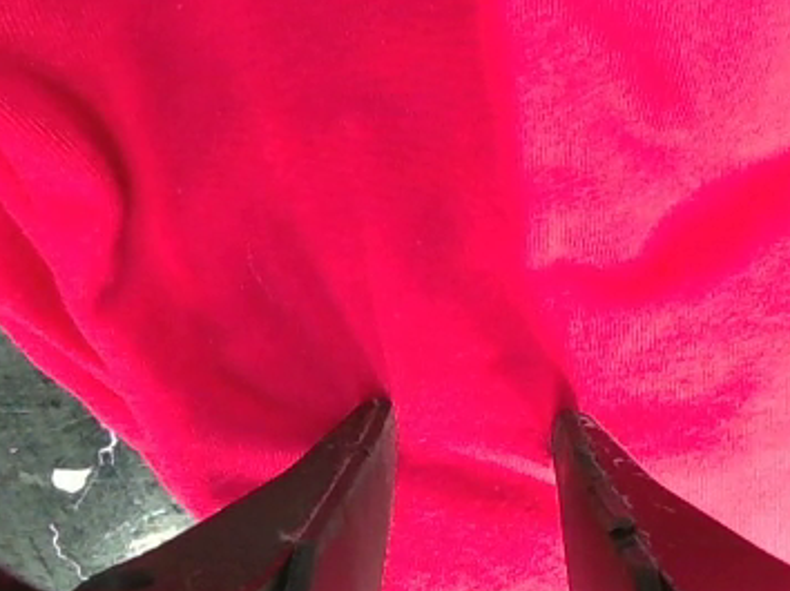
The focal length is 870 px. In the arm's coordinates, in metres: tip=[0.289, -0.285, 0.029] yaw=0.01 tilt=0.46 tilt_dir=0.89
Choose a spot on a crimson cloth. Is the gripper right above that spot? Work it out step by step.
Crimson cloth: at (496, 97)
Where the gripper would land: (468, 422)
Error right in the image ≈ 0.005 m
Error up in the image ≈ 0.056 m
Image right, in the arm's axes = (cos(yaw), sin(yaw)) = (cos(0.01), sin(0.01)) = (1.000, 0.010)
Image up, in the arm's axes = (-sin(yaw), cos(yaw)) = (-0.010, 1.000)
Move = error right × image right + error up × image up = 0.005 × (1.000, 0.010) + 0.056 × (-0.010, 1.000) = (0.004, 0.056) m
Goal = tip + move = (0.289, -0.285) + (0.004, 0.056) = (0.293, -0.229) m
Distance to move = √(0.004² + 0.056²) = 0.056 m
Lined up (within 0.02 m)? 0.056 ≥ 0.02, so no
